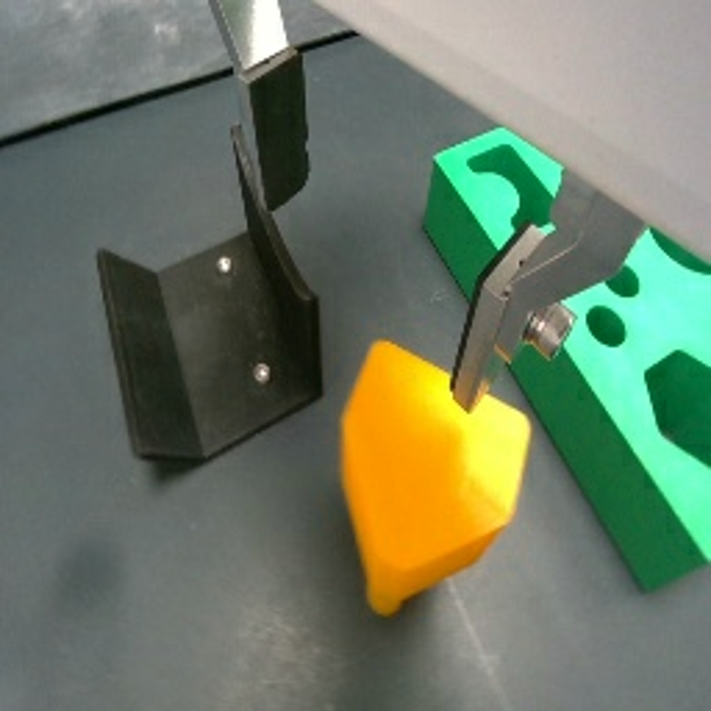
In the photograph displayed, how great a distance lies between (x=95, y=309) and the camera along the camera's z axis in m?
0.30

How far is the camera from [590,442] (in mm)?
234

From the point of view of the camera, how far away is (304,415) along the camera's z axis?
27.0 centimetres

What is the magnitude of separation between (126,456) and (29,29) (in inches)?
12.12

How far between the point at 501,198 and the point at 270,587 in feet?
0.74

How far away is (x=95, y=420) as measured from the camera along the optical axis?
266 millimetres

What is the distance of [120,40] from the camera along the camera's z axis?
38.7 cm

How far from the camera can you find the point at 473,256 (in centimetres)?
28.8

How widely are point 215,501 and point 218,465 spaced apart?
0.054 ft

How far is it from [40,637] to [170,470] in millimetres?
84

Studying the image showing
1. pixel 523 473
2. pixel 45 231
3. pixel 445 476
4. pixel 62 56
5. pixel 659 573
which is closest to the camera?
pixel 445 476

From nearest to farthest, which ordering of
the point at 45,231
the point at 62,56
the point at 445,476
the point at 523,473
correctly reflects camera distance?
the point at 445,476 < the point at 523,473 < the point at 45,231 < the point at 62,56

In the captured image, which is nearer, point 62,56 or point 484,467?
point 484,467

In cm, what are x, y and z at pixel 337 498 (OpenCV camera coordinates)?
(-0.6, 6.1, 24.8)

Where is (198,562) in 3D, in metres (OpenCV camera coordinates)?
(-0.080, 0.084, 0.232)

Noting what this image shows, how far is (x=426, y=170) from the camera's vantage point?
1.206 ft

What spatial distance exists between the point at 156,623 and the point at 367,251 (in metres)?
0.23

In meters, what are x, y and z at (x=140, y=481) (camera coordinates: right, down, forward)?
(-0.120, 0.055, 0.250)

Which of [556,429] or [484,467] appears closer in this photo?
[484,467]

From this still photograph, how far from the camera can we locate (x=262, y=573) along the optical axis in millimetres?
230

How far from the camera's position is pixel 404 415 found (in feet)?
0.52

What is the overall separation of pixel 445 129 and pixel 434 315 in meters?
0.16

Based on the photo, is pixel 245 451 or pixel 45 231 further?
pixel 45 231
